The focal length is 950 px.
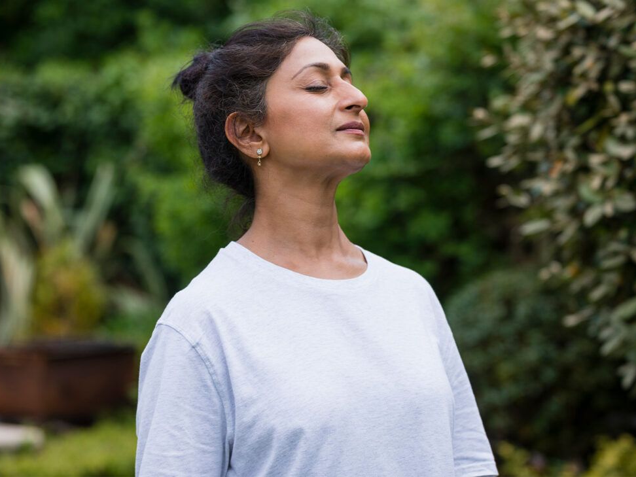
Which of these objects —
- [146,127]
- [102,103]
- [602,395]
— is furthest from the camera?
[102,103]

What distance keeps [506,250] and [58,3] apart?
7603 millimetres

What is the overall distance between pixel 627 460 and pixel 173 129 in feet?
13.2

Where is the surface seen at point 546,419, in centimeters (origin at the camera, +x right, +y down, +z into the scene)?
(114, 90, 469)

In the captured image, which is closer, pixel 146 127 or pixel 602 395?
pixel 602 395

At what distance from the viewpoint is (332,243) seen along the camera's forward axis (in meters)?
1.88

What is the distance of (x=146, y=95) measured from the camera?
7029 mm

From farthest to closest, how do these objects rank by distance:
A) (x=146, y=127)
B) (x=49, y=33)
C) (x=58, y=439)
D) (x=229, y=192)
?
(x=49, y=33)
(x=146, y=127)
(x=58, y=439)
(x=229, y=192)

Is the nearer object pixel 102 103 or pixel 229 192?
pixel 229 192

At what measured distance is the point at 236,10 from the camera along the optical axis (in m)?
8.47

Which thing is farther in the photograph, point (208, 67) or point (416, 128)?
point (416, 128)

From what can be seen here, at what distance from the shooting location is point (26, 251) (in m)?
7.92

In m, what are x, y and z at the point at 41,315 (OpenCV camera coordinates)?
(-2.05, 0.57, 7.07)

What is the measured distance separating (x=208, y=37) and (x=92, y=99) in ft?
5.39

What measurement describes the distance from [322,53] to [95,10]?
33.3ft

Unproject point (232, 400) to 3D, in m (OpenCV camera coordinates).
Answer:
(-0.15, 0.28, 1.63)

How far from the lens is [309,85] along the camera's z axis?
1.80 metres

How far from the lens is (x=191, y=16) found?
35.4 feet

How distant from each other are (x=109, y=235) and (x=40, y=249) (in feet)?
1.93

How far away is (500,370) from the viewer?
183 inches

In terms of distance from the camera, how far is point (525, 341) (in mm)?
4713

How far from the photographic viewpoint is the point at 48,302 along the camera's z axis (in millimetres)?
7035

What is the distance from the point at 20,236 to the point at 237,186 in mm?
6388
